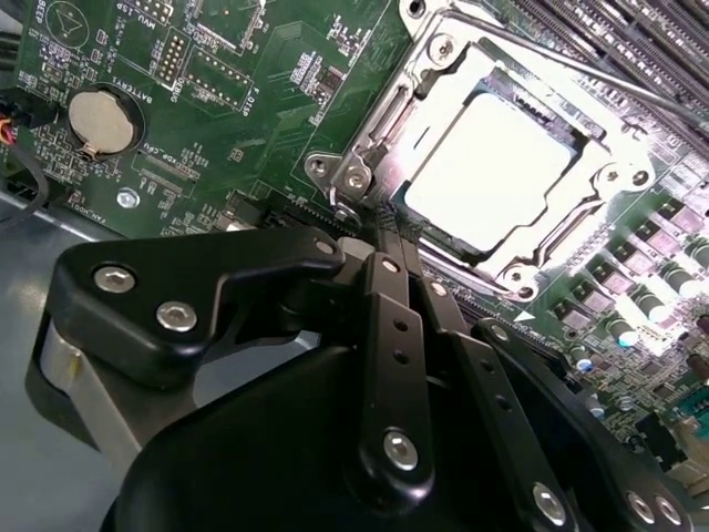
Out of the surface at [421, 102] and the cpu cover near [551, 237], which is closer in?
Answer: surface at [421, 102]
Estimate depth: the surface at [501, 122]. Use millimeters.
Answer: 131
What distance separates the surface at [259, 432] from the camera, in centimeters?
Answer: 6
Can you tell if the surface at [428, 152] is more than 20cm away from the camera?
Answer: No
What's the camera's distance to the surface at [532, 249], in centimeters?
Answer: 16
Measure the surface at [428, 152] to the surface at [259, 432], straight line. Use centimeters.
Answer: 10
